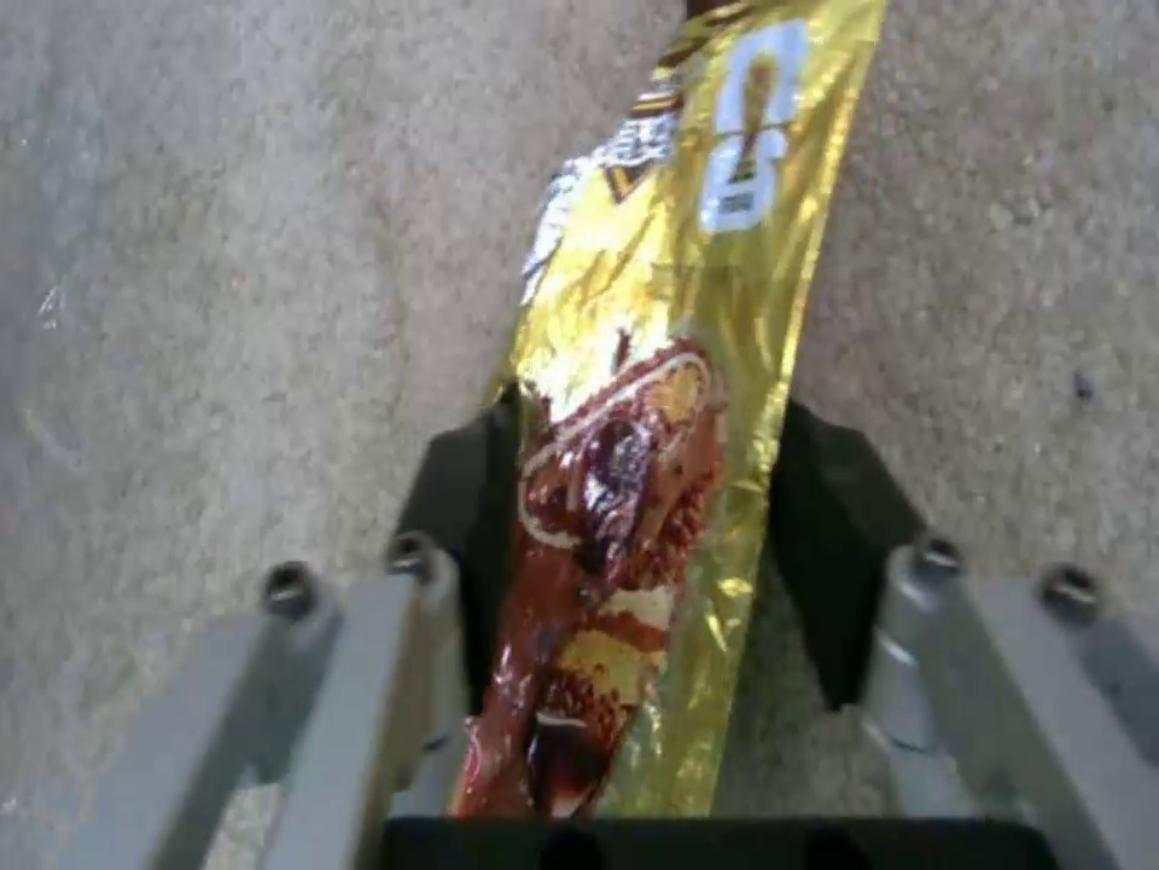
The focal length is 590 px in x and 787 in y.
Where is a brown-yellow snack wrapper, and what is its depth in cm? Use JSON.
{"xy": [674, 257], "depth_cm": 11.5}
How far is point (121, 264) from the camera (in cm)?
19.0
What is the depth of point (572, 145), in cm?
14.8
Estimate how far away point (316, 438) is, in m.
0.158
